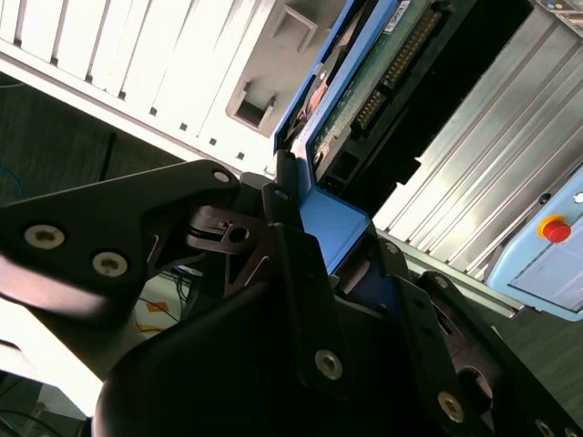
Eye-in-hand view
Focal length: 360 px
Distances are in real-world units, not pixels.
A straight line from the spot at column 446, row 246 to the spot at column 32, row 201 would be fifty-six centimetres long.
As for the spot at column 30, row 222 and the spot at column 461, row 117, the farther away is the spot at column 461, row 117.
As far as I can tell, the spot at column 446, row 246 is fifty-five centimetres from the camera.
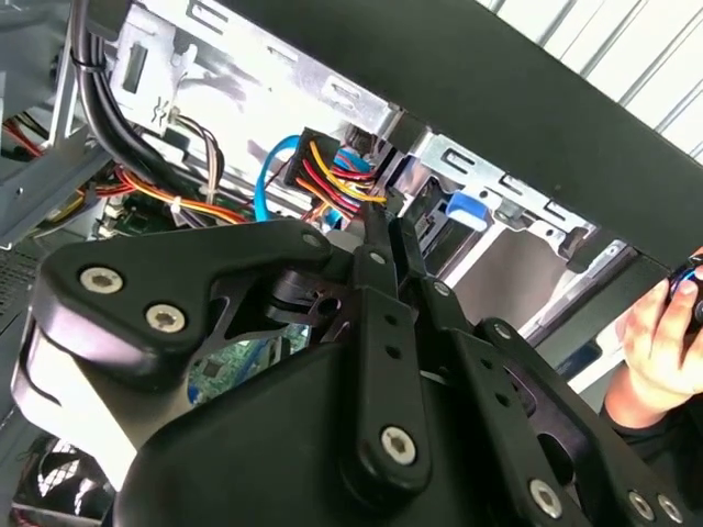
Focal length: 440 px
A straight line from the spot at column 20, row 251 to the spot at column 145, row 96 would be seventeen centimetres long.
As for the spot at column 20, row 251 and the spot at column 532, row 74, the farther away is the spot at column 20, row 251.
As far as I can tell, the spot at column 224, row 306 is ten centimetres from the camera.
